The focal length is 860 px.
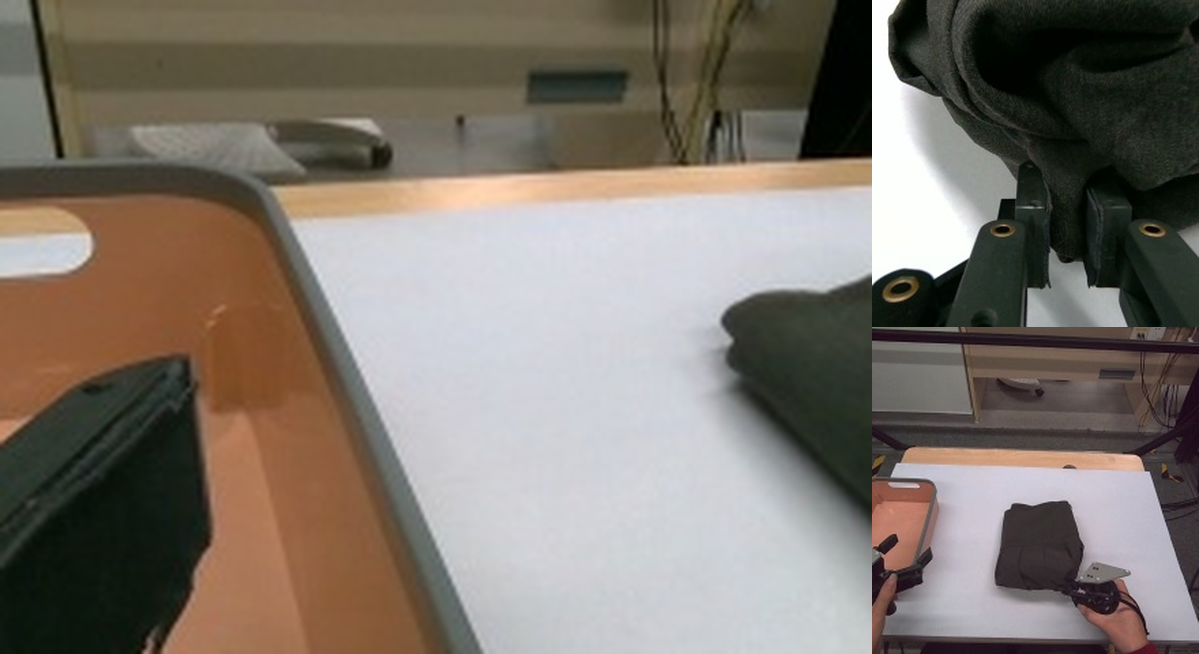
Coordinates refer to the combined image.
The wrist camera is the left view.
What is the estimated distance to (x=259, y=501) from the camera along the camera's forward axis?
273 millimetres

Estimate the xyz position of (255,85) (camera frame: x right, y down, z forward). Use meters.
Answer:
(-0.297, -0.402, 1.460)

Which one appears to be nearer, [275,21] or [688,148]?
[275,21]

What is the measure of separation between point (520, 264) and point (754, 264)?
129mm

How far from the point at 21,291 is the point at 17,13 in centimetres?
116.4

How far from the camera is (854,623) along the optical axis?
0.797 ft

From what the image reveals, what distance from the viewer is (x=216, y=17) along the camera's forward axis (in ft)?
4.560

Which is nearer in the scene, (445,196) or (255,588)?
(255,588)

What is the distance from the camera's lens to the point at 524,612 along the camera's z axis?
0.795ft

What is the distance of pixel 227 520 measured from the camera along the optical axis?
0.265 m

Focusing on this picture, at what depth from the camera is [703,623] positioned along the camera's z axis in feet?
0.790

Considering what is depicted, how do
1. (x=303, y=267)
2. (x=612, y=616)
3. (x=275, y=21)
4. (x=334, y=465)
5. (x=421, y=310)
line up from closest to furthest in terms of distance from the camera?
(x=334, y=465)
(x=303, y=267)
(x=612, y=616)
(x=421, y=310)
(x=275, y=21)

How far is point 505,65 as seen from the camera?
156.7 centimetres

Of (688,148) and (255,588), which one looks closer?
(255,588)

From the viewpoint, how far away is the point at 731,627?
0.240 metres

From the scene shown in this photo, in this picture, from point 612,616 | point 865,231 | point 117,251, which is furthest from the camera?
point 865,231

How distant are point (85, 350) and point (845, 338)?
0.892 feet

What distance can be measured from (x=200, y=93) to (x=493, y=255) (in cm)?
113.5

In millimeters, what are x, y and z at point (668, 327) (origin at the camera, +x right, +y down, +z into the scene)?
(107, 0, 388)

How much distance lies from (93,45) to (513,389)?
124.8 centimetres

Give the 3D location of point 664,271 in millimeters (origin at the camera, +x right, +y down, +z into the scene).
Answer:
(118, -28, 436)

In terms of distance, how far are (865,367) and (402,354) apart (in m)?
0.178

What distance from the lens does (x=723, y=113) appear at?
5.868 ft
